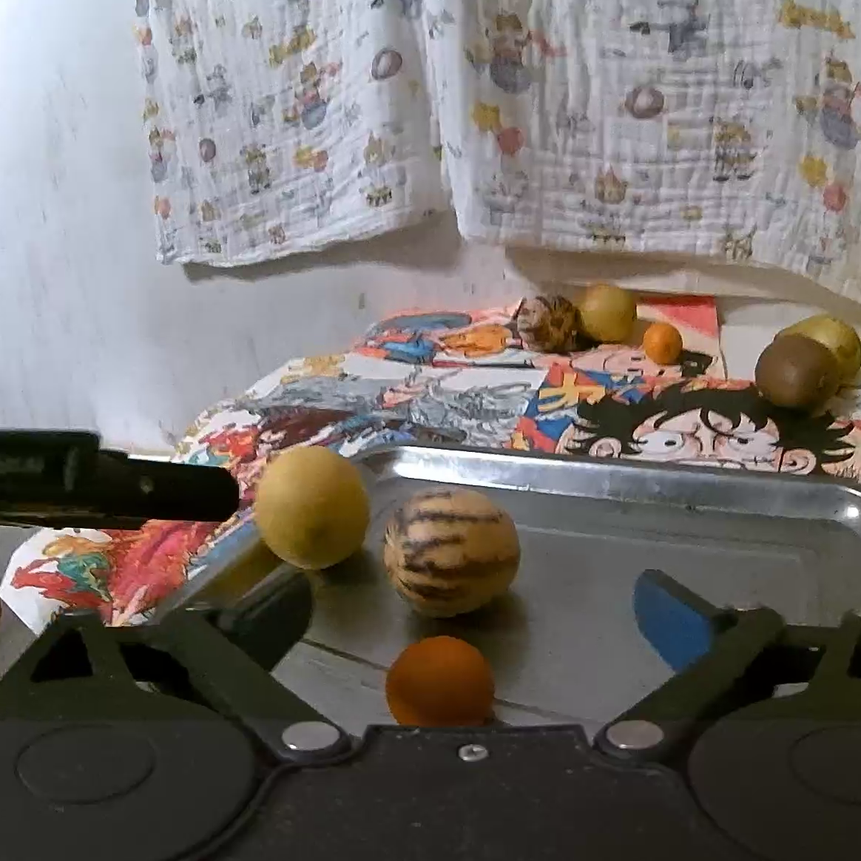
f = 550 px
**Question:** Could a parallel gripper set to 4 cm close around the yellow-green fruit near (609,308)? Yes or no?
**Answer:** No

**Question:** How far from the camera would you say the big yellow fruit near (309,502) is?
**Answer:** About 22.4 cm

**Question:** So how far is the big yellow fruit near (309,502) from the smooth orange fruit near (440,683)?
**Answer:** About 10.5 cm

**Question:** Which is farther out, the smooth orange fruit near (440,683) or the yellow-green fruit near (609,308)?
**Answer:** The yellow-green fruit

